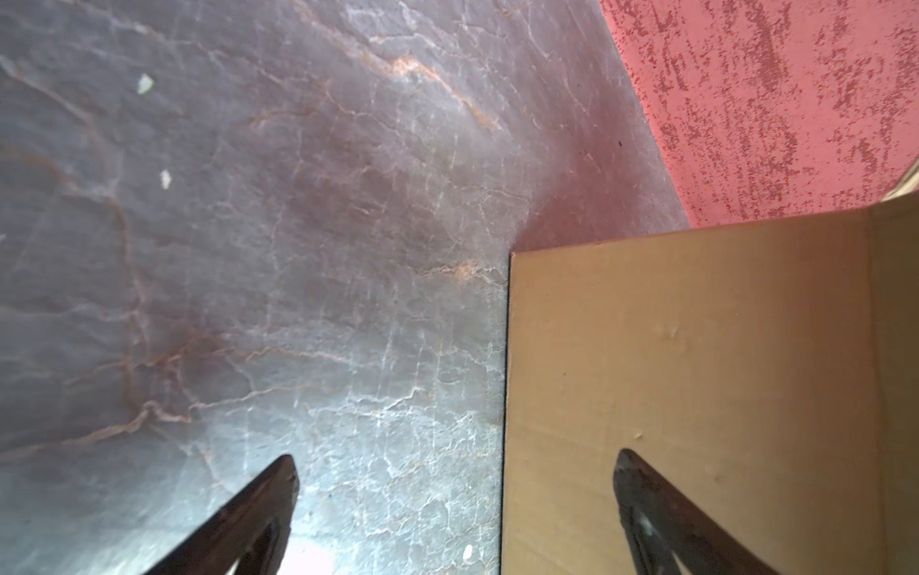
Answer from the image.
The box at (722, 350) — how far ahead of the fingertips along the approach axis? 5 centimetres
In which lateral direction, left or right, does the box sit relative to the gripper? right
